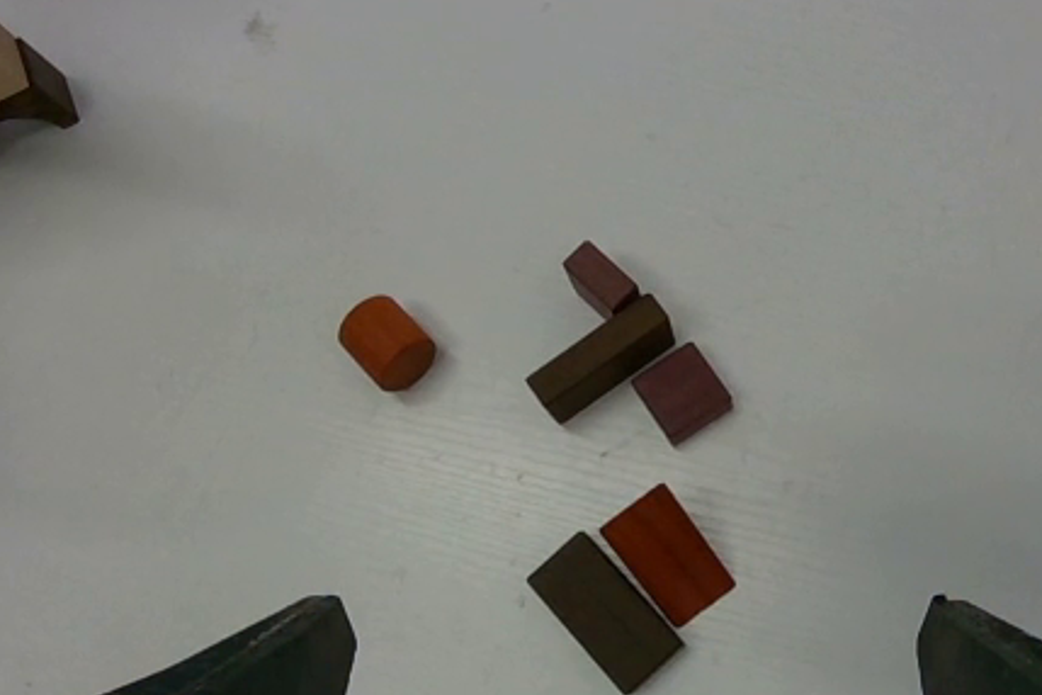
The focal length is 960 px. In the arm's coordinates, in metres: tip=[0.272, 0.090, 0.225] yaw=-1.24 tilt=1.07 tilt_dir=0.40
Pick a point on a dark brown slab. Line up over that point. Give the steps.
Dark brown slab: at (596, 365)
Spot straight below the gripper: (709, 660)
Error right in the picture ≈ -0.039 m
Error up in the picture ≈ 0.110 m
Picture right, in the arm's axes = (cos(yaw), sin(yaw)) = (cos(-1.24), sin(-1.24)) = (0.325, -0.946)
Picture up, in the arm's axes = (-sin(yaw), cos(yaw)) = (0.946, 0.325)
Move = error right × picture right + error up × picture up = -0.039 × (0.325, -0.946) + 0.110 × (0.946, 0.325) = (0.091, 0.073) m
Goal = tip + move = (0.272, 0.090) + (0.091, 0.073) = (0.363, 0.163) m
Distance to move = √(0.091² + 0.073²) = 0.117 m
Lined up before the move (within 0.02 m)? 0.117 ≥ 0.02, so no
